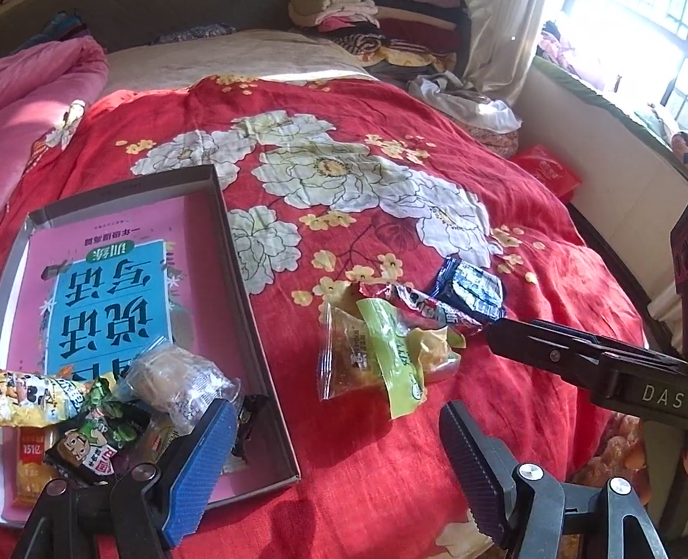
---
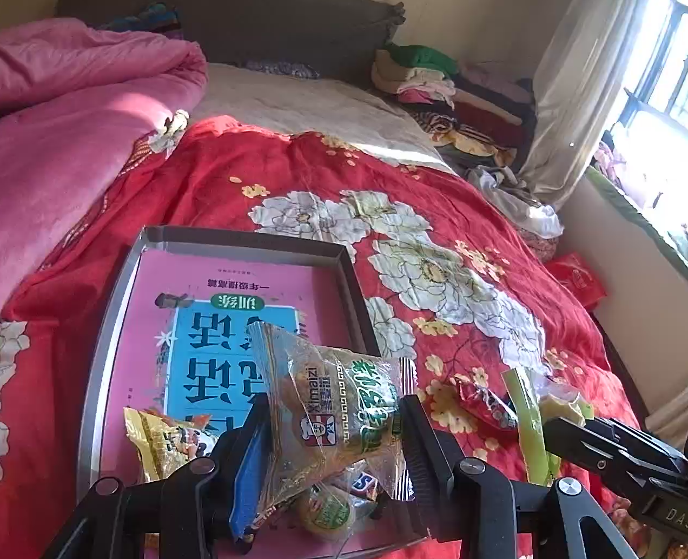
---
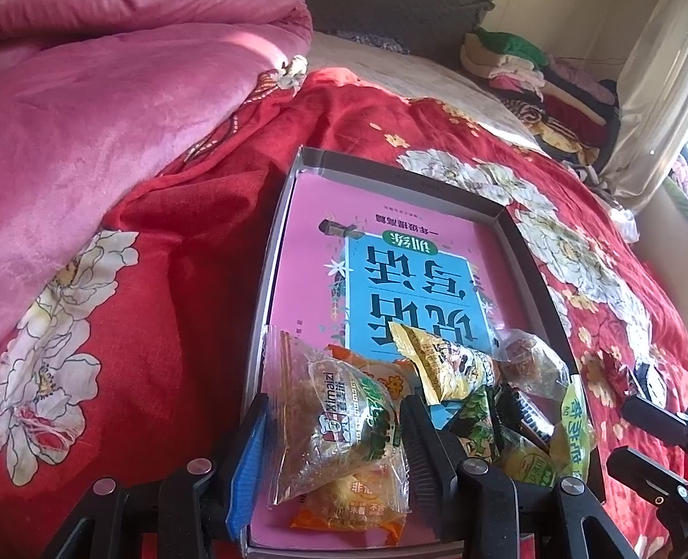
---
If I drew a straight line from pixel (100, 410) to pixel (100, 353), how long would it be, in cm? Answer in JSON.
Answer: {"value_cm": 3.7}
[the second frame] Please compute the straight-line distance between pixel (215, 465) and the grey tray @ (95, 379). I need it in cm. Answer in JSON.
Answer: {"value_cm": 18.1}
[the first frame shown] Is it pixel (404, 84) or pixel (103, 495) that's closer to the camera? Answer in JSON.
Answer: {"value": "pixel (103, 495)"}
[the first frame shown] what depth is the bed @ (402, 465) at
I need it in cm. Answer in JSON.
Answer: {"value_cm": 18.2}
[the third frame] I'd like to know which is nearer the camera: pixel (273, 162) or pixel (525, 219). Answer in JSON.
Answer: {"value": "pixel (273, 162)"}
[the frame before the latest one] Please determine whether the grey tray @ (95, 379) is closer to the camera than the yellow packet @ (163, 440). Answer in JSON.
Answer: {"value": false}
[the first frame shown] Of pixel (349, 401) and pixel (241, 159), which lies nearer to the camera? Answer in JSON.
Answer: {"value": "pixel (349, 401)"}
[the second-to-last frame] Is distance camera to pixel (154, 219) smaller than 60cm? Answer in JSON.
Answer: {"value": true}
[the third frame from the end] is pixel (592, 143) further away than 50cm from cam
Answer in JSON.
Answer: {"value": true}
